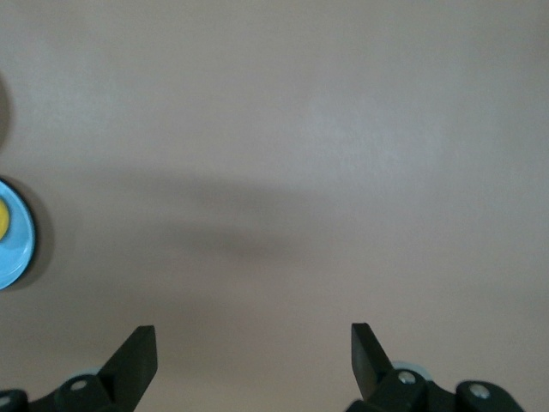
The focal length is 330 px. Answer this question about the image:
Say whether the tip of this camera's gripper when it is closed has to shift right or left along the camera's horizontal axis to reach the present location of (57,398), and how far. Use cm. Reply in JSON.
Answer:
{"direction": "left", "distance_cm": 5.4}

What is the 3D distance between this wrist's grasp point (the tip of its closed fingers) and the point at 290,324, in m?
0.39

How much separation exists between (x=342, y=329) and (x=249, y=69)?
1.383 ft

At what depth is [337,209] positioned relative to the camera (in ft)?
1.64

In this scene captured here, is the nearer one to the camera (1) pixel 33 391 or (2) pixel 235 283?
(2) pixel 235 283

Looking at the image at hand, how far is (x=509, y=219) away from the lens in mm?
482

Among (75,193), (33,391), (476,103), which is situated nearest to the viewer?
(476,103)

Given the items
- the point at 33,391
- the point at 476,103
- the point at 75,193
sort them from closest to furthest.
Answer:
the point at 476,103 < the point at 75,193 < the point at 33,391

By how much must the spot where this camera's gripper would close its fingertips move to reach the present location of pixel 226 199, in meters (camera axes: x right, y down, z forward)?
(-0.067, -0.072, 0.349)

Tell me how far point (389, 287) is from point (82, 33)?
60.6 cm

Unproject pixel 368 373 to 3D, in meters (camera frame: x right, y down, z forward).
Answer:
(0.034, 0.061, 0.121)

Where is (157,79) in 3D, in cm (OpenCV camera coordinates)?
(-18.0, -19.3, 49.8)

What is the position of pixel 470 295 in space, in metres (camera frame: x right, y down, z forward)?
(0.295, 0.134, 0.500)

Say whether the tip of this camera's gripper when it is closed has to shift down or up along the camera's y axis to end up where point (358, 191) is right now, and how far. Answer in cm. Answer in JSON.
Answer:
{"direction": "up", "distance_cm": 8.3}

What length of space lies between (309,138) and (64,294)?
480mm

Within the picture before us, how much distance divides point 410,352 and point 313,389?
0.17m

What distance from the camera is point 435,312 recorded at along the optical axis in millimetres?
508

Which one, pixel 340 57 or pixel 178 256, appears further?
pixel 178 256

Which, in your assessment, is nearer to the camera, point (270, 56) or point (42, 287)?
point (270, 56)

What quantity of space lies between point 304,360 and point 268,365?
6.0 cm

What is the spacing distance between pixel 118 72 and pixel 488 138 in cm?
55.4

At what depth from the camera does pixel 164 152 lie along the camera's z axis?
0.51 meters

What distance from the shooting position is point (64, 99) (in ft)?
1.69

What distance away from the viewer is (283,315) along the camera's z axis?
0.53 metres

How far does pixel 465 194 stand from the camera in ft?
1.58

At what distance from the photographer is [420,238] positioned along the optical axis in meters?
0.50

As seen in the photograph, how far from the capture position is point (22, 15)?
1.648ft
